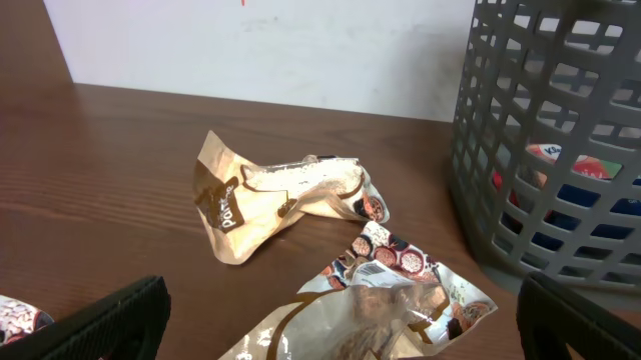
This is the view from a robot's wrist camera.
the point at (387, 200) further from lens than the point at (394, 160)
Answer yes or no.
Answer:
no
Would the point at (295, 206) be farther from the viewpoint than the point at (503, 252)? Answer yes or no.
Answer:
yes
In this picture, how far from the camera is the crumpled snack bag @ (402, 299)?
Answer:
22.2 centimetres
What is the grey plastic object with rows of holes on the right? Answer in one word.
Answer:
Basket
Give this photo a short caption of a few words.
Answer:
Crumpled wrappers on a brown table
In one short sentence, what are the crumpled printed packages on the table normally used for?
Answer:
They are normally used for packaging food.
